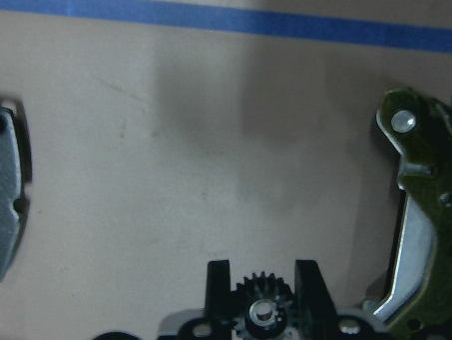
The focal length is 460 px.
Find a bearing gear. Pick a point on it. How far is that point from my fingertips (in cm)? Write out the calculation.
Where the fingertips would meet: at (262, 289), depth: about 16.0 cm
Bearing gear: at (264, 321), depth: about 14.4 cm
Ahead = object depth - fingertip depth = 14.4 - 16.0 = -1.6 cm
Right of the fingertips: about 0.0 cm
Down from the fingertips: about 0.4 cm
Distance = sqrt(ahead^2 + right^2 + down^2) = sqrt((-1.6)^2 + 0.0^2 + 0.4^2) = 1.6 cm
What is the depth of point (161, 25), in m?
0.194
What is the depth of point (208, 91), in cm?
20.2
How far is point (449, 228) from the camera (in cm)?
19.6
